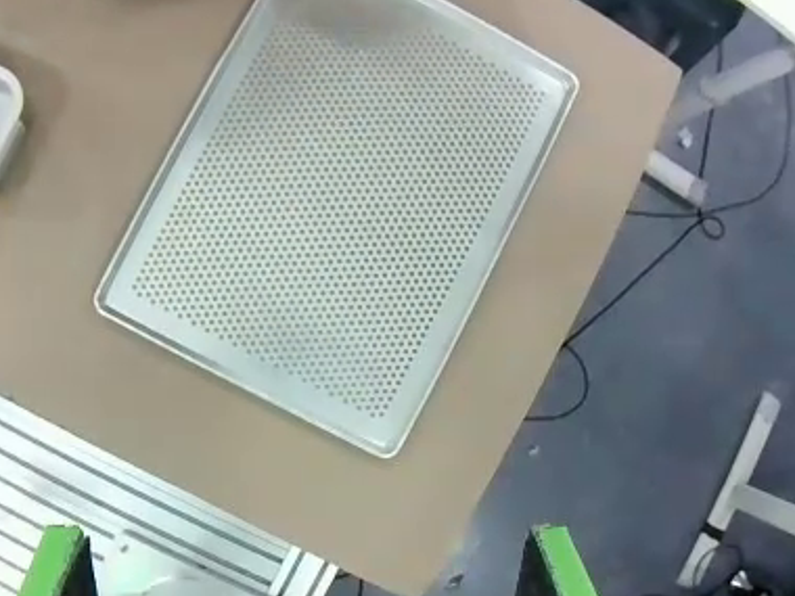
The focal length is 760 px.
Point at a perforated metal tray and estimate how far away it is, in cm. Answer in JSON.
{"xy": [312, 243], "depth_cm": 67.6}
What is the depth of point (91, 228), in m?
0.670
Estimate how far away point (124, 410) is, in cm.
67.6
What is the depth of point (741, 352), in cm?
161.2
